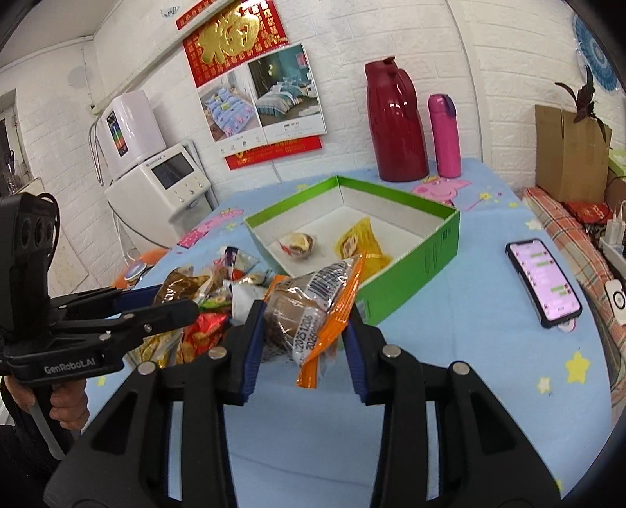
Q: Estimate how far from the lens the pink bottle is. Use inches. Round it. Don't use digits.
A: Seventeen inches.
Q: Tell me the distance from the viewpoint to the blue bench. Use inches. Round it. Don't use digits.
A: No blue bench visible.
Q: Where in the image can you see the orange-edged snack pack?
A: [313, 305]
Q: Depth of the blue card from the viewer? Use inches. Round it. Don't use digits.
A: Not found.
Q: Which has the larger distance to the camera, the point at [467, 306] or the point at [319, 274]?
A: The point at [467, 306].
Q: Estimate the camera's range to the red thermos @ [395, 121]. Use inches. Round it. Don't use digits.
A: Eighteen inches.
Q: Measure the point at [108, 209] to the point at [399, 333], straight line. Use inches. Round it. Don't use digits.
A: Forty-nine inches.
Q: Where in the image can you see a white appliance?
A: [157, 188]
